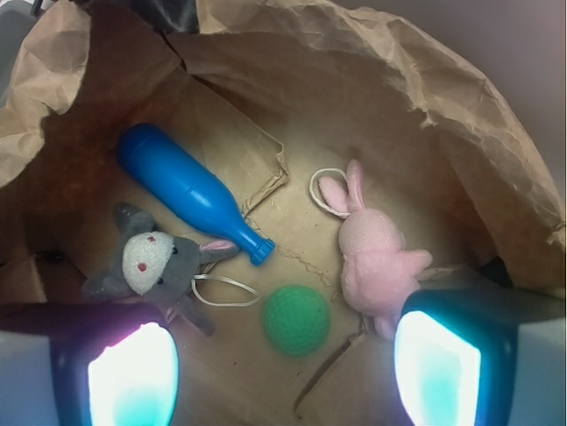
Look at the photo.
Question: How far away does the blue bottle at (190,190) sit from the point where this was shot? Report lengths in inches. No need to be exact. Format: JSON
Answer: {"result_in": 6}

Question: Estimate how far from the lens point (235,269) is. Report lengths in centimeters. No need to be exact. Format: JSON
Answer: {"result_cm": 17}

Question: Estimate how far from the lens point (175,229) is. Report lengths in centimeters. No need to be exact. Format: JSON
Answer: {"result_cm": 17}

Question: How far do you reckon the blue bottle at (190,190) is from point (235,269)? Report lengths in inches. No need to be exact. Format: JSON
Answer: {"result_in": 2}

